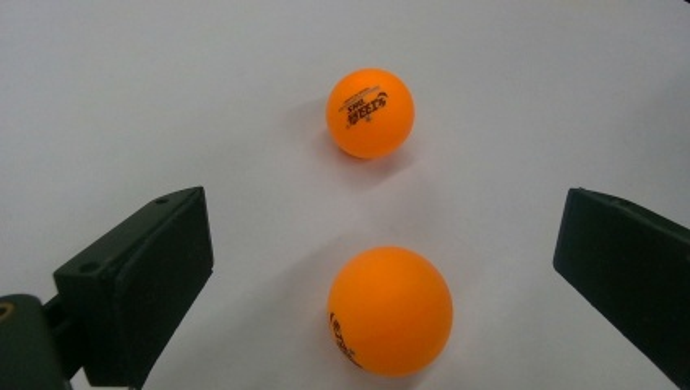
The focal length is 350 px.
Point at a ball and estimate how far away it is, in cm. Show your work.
Pixel: (389, 298)
Edge pixels: (327, 312), (451, 312)
Apparent size = 451 - 327 = 124 px
Physical size ≈ 3.8 cm
Depth = focal length * physical size / apparent size = 350 * 3.8 / 124 = 10.7 cm
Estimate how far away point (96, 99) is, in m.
0.170
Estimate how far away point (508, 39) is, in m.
0.251
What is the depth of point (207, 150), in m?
0.163
